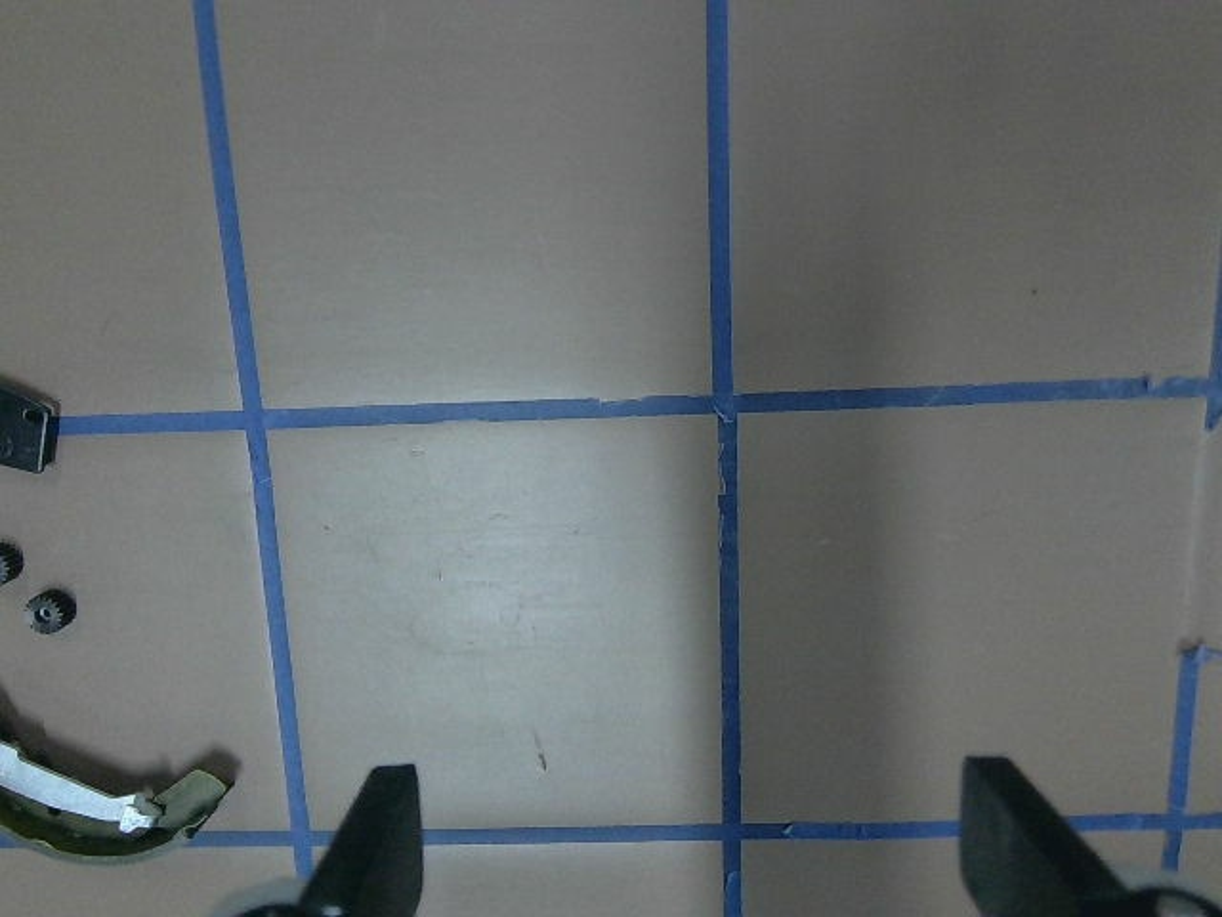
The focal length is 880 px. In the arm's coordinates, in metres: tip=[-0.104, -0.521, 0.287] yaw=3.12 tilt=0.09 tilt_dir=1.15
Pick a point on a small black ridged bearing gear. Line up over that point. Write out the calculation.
Small black ridged bearing gear: at (52, 610)
Spot straight below the gripper: (660, 467)
Error right in the image: about -0.321 m
Error up in the image: about -0.074 m
Image right, in the arm's axes = (cos(yaw), sin(yaw)) = (cos(3.12), sin(3.12)) = (-1.000, 0.022)
Image up, in the arm's axes = (-sin(yaw), cos(yaw)) = (-0.022, -1.000)
Move = error right * image right + error up * image up = -0.321 * (-1.000, 0.022) + (-0.074) * (-0.022, -1.000) = (0.323, 0.067) m
Goal = tip + move = (-0.104, -0.521) + (0.323, 0.067) = (0.219, -0.454) m
Distance to move = sqrt(0.323^2 + 0.067^2) = 0.330 m
Lined up before the move (within 0.02 m)? 0.330 >= 0.02, so no
